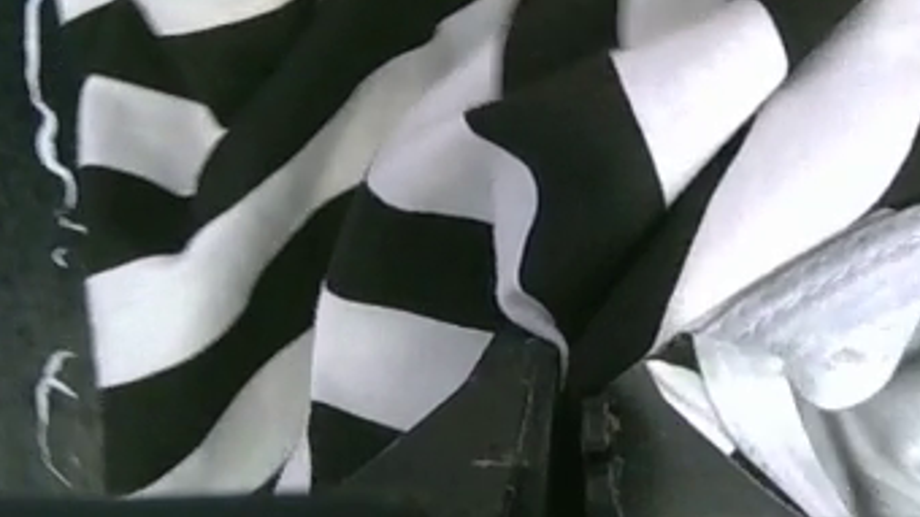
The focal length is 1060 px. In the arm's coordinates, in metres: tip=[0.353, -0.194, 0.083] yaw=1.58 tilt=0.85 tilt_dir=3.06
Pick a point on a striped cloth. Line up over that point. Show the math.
Striped cloth: pixel (596, 12)
Spot straight below the gripper: (577, 333)
Error right in the picture ≈ 0.005 m
Error up in the picture ≈ 0.050 m
Picture right, in the arm's axes = (cos(yaw), sin(yaw)) = (cos(1.58), sin(1.58)) = (-0.009, 1.000)
Picture up, in the arm's axes = (-sin(yaw), cos(yaw)) = (-1.000, -0.009)
Move = error right × picture right + error up × picture up = 0.005 × (-0.009, 1.000) + 0.050 × (-1.000, -0.009) = (-0.050, 0.005) m
Goal = tip + move = (0.353, -0.194) + (-0.050, 0.005) = (0.303, -0.189) m
Length of the move = √((-0.050)² + 0.005²) = 0.050 m
Lined up already (within 0.02 m)? 0.050 ≥ 0.02, so no
